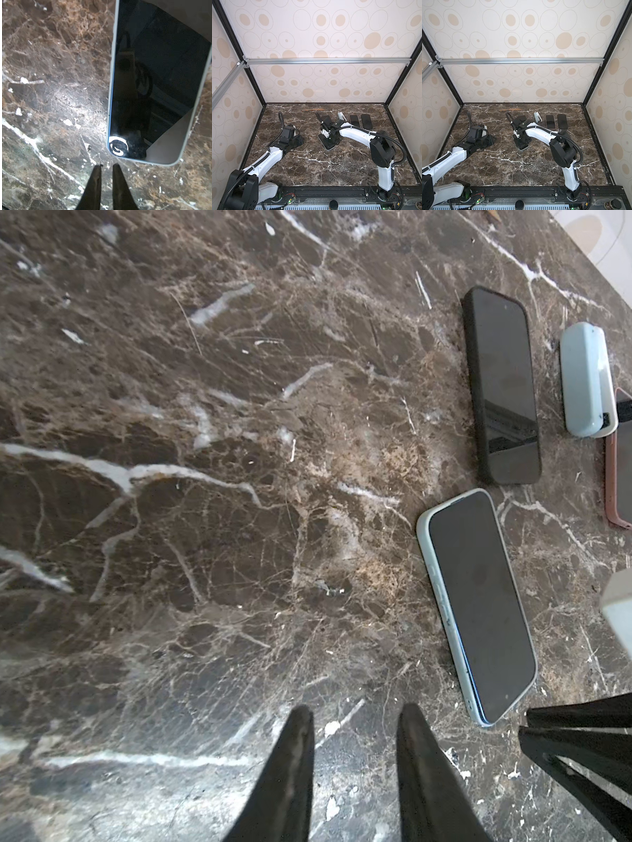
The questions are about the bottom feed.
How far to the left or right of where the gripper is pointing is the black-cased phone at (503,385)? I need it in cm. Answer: Should be 12.8 cm to the right.
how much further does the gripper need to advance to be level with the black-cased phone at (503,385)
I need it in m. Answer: 0.246 m from the fingertips.
